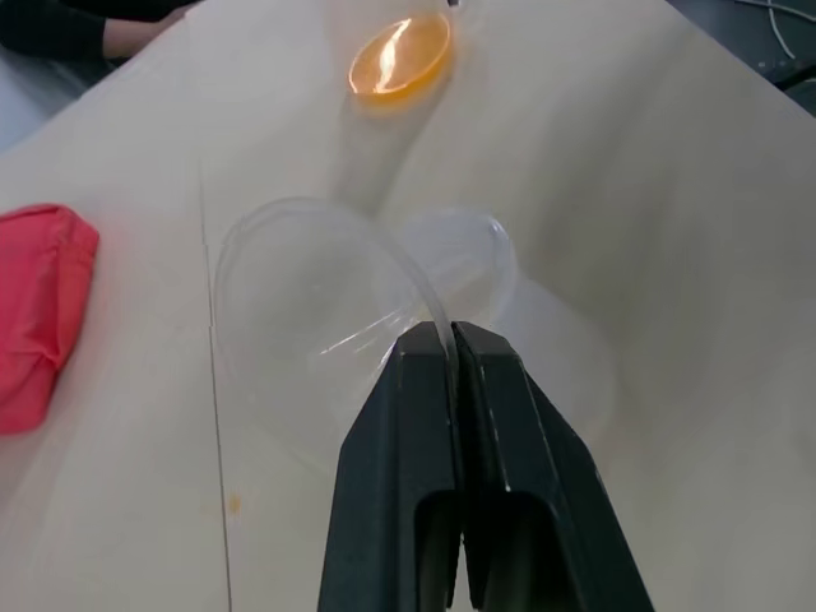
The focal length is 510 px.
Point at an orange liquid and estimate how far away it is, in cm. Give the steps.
Pixel: (398, 58)
Opposite edges: (355, 95), (451, 26)
Size in pixels = sqrt((451 - 355)^2 + (95 - 26)^2) = 118 px
Actual size: about 9.8 cm
Depth = focal length * actual size / size in pixels = 510 * 9.8 / 118 = 42.4 cm
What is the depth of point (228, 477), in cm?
32.7
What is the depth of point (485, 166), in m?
0.353
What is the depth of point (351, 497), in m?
0.061
